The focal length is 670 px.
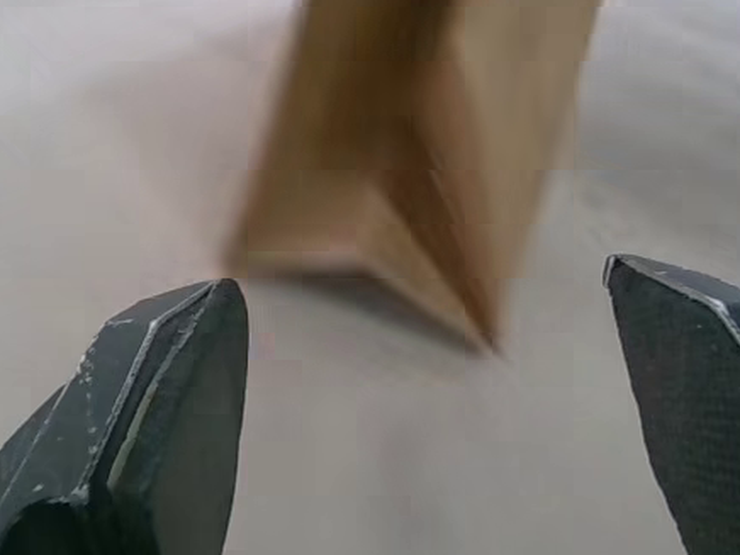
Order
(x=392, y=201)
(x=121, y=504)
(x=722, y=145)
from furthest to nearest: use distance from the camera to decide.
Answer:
(x=722, y=145) → (x=392, y=201) → (x=121, y=504)

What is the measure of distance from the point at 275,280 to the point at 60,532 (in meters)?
0.131

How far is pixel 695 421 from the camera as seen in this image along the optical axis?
7.9 cm

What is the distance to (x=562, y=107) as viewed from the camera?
197mm

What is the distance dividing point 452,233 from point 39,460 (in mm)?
127

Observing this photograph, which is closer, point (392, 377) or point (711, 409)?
point (711, 409)

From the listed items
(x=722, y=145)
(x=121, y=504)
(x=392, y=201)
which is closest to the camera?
(x=121, y=504)

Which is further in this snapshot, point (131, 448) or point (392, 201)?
point (392, 201)

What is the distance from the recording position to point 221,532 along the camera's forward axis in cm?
7.8

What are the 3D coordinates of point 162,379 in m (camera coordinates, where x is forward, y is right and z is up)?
(0.068, -0.021, -0.010)

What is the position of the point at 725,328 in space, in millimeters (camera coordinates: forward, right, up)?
(73, 38, -5)

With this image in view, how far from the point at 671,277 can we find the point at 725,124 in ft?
0.934

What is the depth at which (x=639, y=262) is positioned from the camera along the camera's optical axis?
98 mm

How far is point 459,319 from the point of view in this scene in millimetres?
188

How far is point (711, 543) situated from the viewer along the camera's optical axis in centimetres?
7.5

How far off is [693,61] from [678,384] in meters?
0.357

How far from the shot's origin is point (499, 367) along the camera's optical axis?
0.182 m

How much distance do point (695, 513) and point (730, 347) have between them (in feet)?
0.070

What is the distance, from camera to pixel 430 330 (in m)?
0.187

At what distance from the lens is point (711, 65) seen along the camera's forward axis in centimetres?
38.0

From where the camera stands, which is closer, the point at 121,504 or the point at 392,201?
the point at 121,504

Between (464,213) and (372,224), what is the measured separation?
23mm

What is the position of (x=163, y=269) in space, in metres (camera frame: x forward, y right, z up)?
(0.180, -0.056, 0.002)
